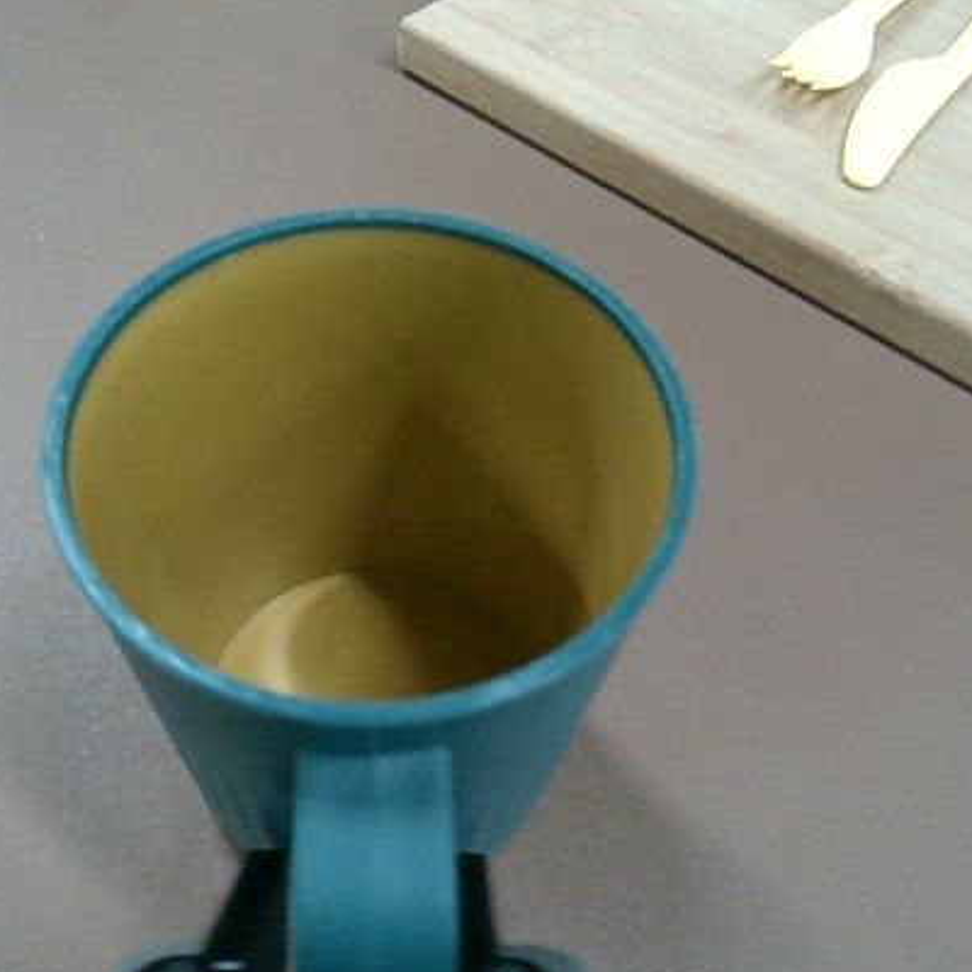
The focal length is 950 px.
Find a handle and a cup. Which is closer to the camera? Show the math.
Handle: pixel (373, 893), depth ≈ 9.7 cm
Cup: pixel (373, 453), depth ≈ 17.7 cm
Comparison: 9.7 < 17.7
Answer: handle
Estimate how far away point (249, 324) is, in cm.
14.3
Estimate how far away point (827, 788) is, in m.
0.20
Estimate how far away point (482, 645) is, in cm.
20.7
